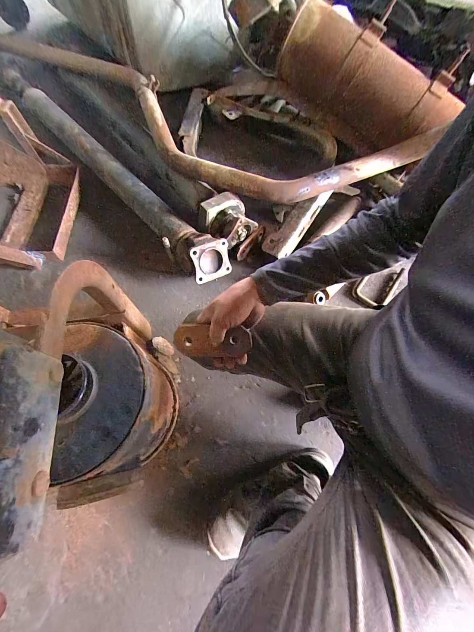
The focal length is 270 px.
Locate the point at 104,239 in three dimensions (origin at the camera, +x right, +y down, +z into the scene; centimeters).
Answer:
(-44.9, -26.1, 90.4)

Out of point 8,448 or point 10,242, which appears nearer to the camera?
point 8,448

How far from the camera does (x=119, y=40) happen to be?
122.5cm

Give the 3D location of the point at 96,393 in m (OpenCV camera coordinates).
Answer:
(-0.234, 0.129, 0.449)

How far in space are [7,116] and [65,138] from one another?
0.620 ft

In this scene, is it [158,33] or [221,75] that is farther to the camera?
[221,75]

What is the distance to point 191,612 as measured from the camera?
541mm

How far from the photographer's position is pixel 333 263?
0.407 m

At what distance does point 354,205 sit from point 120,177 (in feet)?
2.657

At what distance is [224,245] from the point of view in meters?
0.762

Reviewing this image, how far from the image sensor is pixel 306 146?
105.6 centimetres

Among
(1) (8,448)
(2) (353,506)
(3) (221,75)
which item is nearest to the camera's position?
(1) (8,448)

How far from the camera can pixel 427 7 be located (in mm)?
1030

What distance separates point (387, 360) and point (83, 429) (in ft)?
1.485

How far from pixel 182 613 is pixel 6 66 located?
2.259 m

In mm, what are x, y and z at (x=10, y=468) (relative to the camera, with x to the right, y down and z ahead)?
(-181, 122, 217)

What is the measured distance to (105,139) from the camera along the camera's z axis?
1110mm

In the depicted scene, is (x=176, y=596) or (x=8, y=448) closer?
(x=8, y=448)

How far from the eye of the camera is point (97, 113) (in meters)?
1.079

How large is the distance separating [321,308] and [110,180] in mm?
837

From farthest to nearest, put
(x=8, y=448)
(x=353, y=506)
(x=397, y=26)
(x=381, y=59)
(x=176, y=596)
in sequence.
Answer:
(x=397, y=26), (x=381, y=59), (x=176, y=596), (x=353, y=506), (x=8, y=448)

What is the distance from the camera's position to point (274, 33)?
86.7 centimetres

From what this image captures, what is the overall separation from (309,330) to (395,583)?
1.044 ft
